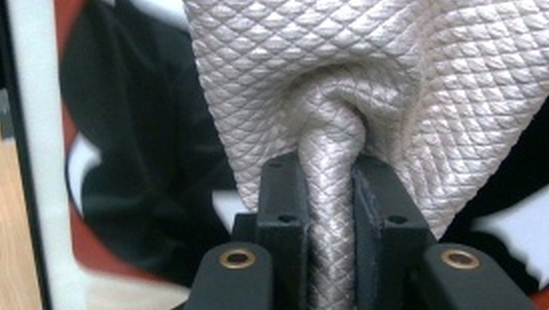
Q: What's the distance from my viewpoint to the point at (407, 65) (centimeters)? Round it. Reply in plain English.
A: About 8 cm.
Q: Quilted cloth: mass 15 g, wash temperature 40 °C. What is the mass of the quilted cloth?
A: The quilted cloth has a mass of 15 g.
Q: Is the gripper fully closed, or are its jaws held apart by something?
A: The jaws are partly open, held apart by the cloth pinched between them.
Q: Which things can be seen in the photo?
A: A pale quilted cloth, a dark gripper, and a surface with a black, white and reddish pattern are in view, with a bit of wood-coloured surface at the left edge.
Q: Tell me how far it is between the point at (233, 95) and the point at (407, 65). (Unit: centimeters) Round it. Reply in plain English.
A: Roughly 3 cm.
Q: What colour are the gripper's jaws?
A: The gripper's jaws are black.
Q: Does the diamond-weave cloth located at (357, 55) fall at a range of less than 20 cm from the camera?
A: yep
